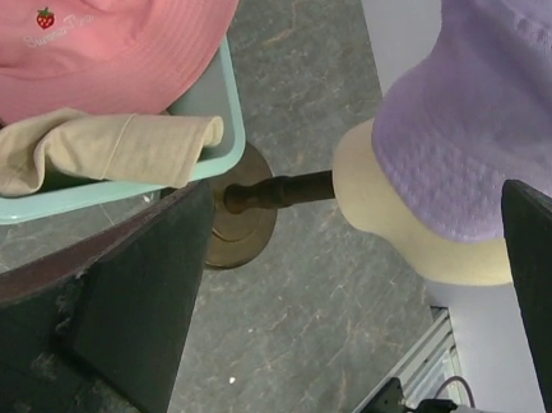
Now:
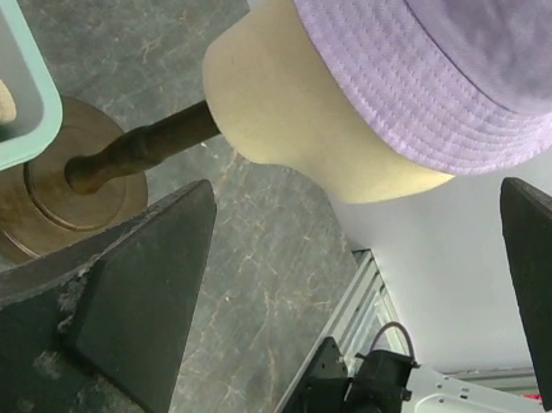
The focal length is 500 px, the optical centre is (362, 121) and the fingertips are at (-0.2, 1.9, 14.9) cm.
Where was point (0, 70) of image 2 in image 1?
[212, 109]
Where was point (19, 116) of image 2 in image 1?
[221, 142]
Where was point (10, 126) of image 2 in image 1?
[213, 149]
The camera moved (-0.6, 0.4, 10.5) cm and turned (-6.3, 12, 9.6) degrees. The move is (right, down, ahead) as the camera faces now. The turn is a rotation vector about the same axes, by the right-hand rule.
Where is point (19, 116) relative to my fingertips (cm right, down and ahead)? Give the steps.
Match in image 1: (221, 142)
Lens distortion: small
With the camera's turn undone = (221, 142) rotated by (6.3, -12, -9.6) degrees = (101, 121)
Disparity in x = 101 - 19 = 82 px
Pixels from centre = 101 - 362 = -261 px
Depth = (focal length × move right - pixels from centre × move ahead) / disparity = (500 × (-0.6) - (-261) × 10.5) / 82 = (-300 - (-2740.5)) / 82 = 2440.5 / 82 = 29.8 cm
Right of the camera ≈ -20.7 cm
Down from the camera ≈ -0.3 cm
From the fingertips = (right, down, depth) - fingertips = (-20.7, -0.3, 29.8) - (-0.2, 1.9, 14.9) = (-20.5, -2.2, 14.9) cm
Would closing now pinch that exact spot? no
